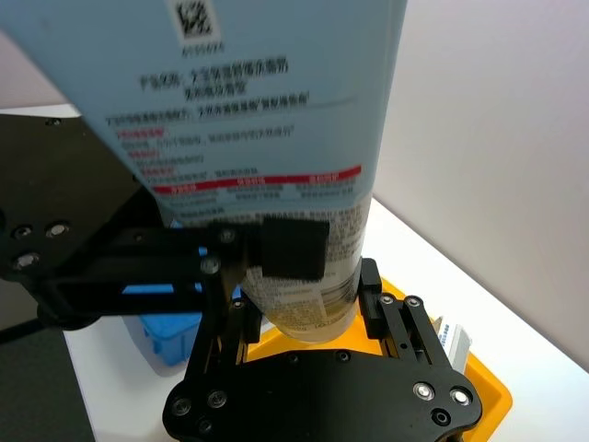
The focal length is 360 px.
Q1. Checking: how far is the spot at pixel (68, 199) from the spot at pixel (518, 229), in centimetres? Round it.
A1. That's roughly 51 centimetres.

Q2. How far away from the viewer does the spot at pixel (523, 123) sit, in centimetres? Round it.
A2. The camera is 42 centimetres from the spot at pixel (523, 123).

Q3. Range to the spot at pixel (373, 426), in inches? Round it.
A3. 4 inches from the camera.

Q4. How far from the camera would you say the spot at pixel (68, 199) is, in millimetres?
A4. The depth is 92 millimetres.

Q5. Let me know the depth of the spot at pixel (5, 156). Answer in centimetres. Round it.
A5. 10 centimetres from the camera.

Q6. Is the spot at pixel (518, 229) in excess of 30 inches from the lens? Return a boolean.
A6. False

